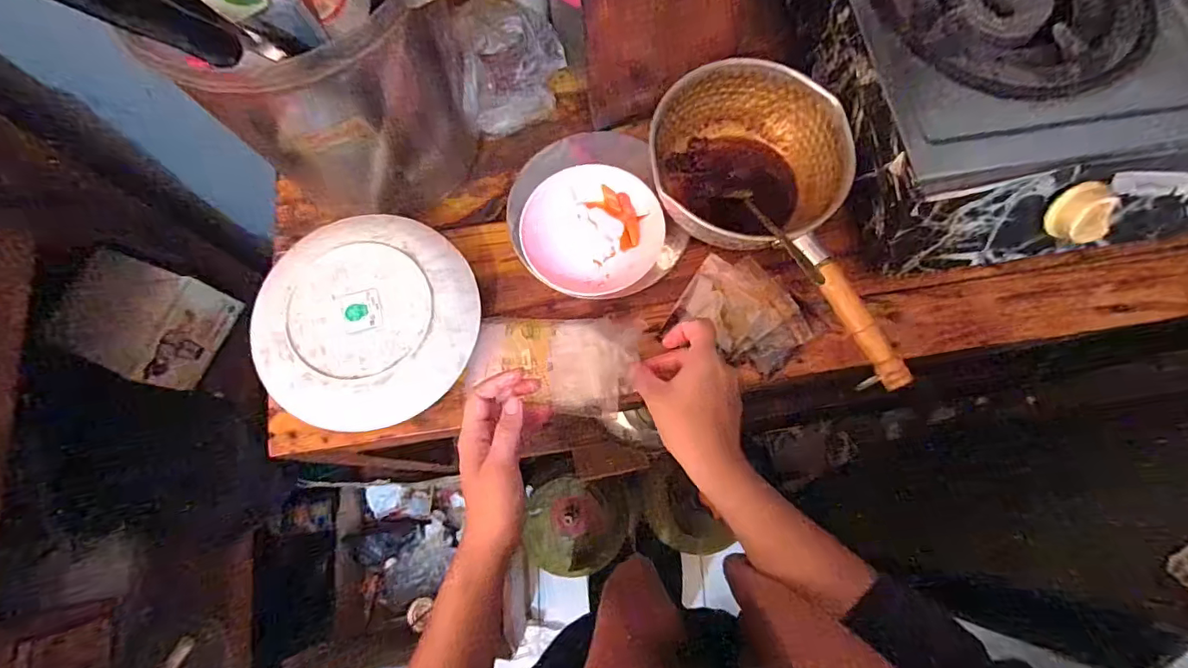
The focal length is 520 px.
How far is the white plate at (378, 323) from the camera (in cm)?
45.1
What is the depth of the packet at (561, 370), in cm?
47.8
